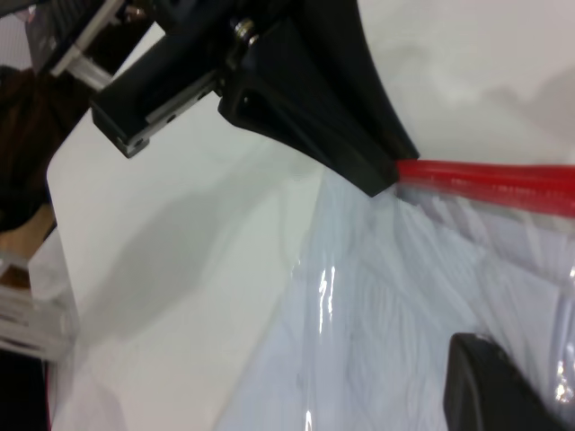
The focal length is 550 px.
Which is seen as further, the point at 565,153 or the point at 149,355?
the point at 149,355

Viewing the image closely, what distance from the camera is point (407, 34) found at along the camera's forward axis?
0.406m

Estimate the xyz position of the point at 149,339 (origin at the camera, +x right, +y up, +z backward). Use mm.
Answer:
(-112, -101, -464)

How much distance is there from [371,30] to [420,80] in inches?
3.19

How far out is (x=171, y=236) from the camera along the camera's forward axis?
501 mm

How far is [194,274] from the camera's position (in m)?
0.459

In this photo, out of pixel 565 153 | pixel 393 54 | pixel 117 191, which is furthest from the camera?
pixel 117 191

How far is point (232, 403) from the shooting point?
0.380 metres

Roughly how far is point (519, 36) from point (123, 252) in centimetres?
39.1

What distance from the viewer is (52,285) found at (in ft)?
3.752

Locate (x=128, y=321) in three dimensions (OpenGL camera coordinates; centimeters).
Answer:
(-13.8, -9.1, -49.2)

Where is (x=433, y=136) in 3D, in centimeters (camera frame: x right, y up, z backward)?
(9.6, 5.3, -34.8)

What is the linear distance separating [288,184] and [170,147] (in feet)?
0.611

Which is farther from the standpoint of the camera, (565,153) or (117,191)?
(117,191)

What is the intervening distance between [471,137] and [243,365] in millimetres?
215

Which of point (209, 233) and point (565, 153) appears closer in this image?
point (565, 153)

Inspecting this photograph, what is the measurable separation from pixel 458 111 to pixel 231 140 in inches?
8.68

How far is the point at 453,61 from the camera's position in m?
0.367

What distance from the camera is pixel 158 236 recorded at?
1.684 ft

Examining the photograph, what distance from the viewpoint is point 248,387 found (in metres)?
0.376

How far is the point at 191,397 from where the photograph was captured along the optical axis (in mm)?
407

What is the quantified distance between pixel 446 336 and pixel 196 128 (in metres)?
0.350

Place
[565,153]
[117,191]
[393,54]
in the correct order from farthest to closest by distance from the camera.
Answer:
1. [117,191]
2. [393,54]
3. [565,153]
